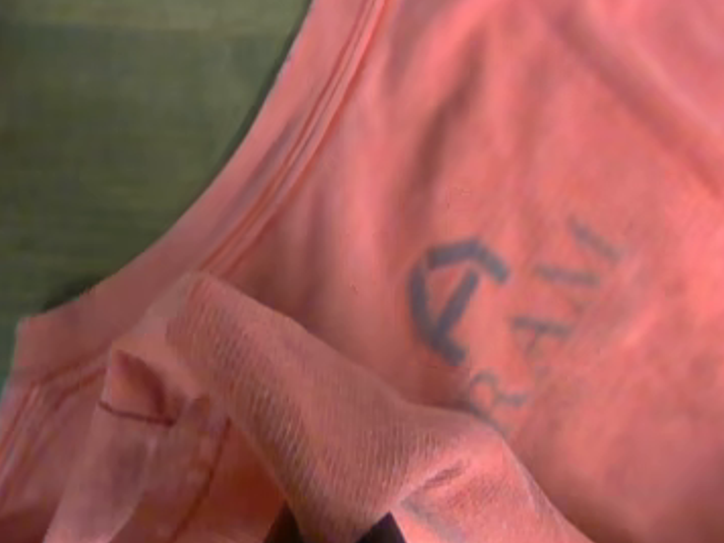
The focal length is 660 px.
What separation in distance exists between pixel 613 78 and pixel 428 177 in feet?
0.24

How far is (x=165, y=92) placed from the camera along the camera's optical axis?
0.20 metres

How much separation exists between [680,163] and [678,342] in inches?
2.39

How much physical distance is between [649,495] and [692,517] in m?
0.02

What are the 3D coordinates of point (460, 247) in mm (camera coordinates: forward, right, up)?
(212, 31, 8)

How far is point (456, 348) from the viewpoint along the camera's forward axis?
0.21 m

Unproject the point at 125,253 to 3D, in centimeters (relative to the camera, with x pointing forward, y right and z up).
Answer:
(19.4, -7.1, 0.5)

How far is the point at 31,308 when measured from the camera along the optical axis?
0.19 m

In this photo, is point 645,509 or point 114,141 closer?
point 114,141

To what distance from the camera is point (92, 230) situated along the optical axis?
19.3 cm

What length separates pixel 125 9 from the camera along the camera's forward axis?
197 mm

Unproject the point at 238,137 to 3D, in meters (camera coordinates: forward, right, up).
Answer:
(0.202, -0.038, 0.041)

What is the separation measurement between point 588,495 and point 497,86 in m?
0.14

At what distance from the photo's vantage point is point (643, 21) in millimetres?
227

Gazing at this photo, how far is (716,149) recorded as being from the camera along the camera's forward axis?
0.23m

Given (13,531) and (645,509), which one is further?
(645,509)

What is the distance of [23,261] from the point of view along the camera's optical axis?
189mm

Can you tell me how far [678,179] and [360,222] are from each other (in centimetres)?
11.1

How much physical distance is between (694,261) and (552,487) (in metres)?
0.09

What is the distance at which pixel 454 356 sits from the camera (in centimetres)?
21.0

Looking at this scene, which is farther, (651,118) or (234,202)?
(651,118)
